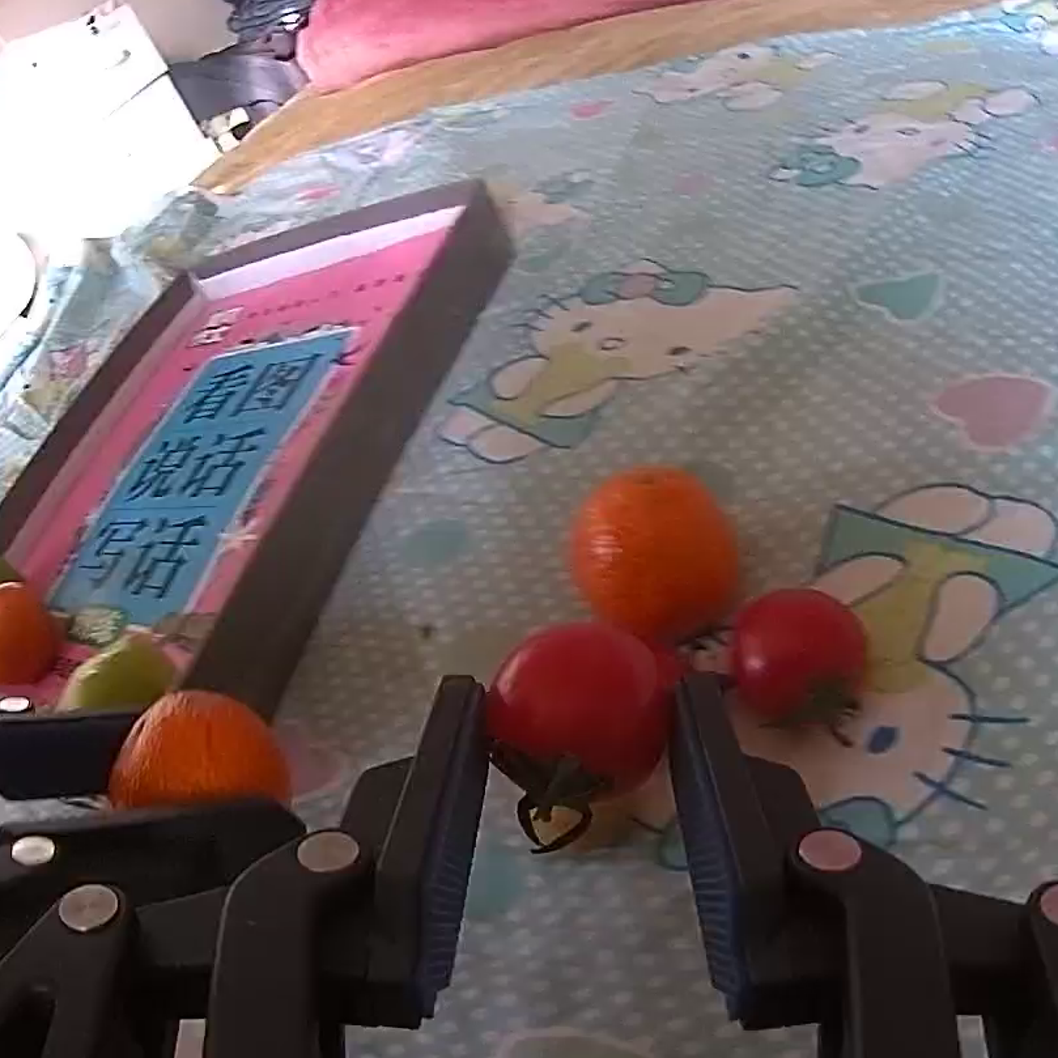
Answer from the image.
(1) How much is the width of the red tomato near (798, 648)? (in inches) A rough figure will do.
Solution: 1 in.
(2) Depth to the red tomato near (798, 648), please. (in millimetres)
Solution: 163 mm.
